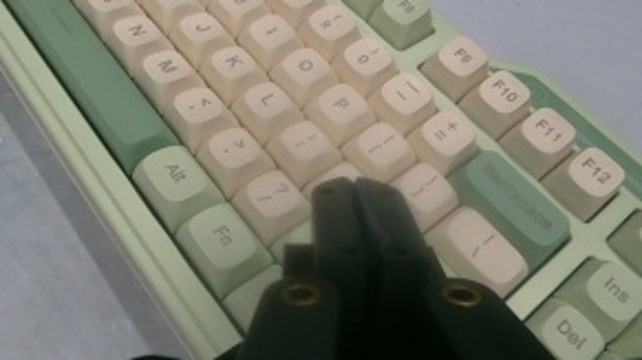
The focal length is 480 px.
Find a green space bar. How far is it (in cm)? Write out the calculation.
Location: (126, 122)
Endpoints: (48, 61), (91, 30)
Size in pixels = sqrt((91 - 48)**2 + (61 - 30)**2) = 53 px
Real size ~ 1.7 cm
Distance from the camera = focal length * real size / size in pixels = 480 * 1.7 / 53 = 15.4 cm
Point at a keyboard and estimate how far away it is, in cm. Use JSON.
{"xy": [237, 71], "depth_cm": 15.5}
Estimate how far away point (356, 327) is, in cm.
7.8
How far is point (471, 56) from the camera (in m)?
0.164
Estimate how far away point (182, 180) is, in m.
0.134
